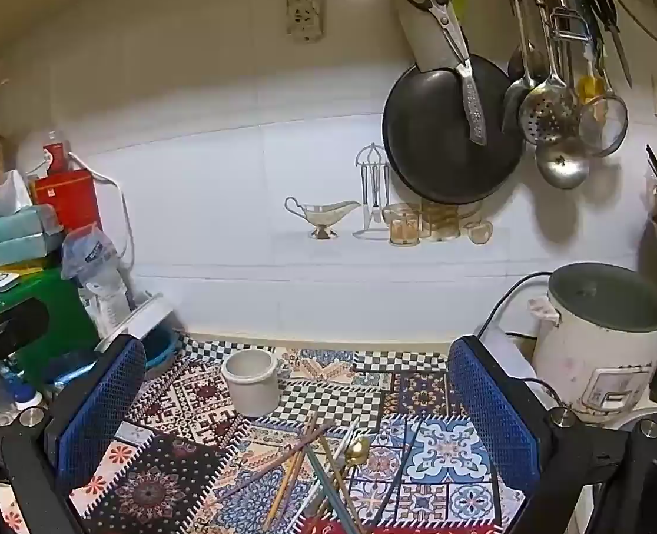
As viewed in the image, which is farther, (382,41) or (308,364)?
(308,364)

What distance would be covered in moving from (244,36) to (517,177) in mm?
539

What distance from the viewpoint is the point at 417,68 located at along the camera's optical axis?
46.4 cm

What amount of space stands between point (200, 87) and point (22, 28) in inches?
23.54

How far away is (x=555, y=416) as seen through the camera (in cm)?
6.9

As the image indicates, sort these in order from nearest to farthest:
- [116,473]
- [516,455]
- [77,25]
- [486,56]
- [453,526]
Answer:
[516,455], [453,526], [116,473], [486,56], [77,25]

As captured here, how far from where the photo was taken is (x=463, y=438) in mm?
498

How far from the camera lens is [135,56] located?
569 mm

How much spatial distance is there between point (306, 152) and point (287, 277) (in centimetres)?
24.3

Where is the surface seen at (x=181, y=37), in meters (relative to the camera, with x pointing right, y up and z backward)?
(-0.271, 0.432, -0.545)

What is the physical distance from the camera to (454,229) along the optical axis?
61.5 cm

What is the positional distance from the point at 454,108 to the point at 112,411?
0.525 m

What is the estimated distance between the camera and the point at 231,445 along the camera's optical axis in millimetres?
518

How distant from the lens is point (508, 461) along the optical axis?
0.073m

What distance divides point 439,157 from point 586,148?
260mm

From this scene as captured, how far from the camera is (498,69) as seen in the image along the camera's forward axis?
0.461 meters

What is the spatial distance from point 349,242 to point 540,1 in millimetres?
532

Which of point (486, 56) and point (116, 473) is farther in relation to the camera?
point (486, 56)

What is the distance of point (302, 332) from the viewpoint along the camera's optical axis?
2.439 feet

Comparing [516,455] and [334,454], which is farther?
[334,454]

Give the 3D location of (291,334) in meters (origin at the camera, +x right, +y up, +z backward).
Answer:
(-0.077, -0.141, -0.749)

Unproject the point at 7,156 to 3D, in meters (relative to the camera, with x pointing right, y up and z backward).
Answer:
(-0.919, 0.301, -0.707)

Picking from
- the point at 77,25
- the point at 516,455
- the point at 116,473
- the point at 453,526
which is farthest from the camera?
the point at 77,25
